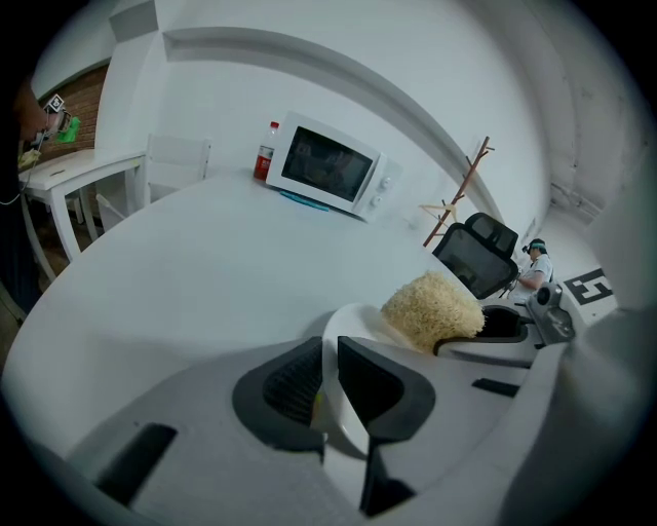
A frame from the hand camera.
Give the 3D distance separating the spot at (189, 294) and the sponge at pixel (434, 305).
1: 220mm
2: 119mm
1

Which is at less depth: the spot at (280, 287) or the sponge at pixel (434, 305)?
1: the sponge at pixel (434, 305)
2: the spot at (280, 287)
1

The spot at (206, 372) or the spot at (343, 232), which one's closer?
1: the spot at (206, 372)
2: the spot at (343, 232)
1

Work out how far the spot at (276, 306) is from the camera's viewpoint.
1: 147mm
2: 82mm
3: 262mm
1

Determine whether the spot at (316, 170) is positioned farther from the camera than the spot at (455, 267).
1: Yes
2: No
2

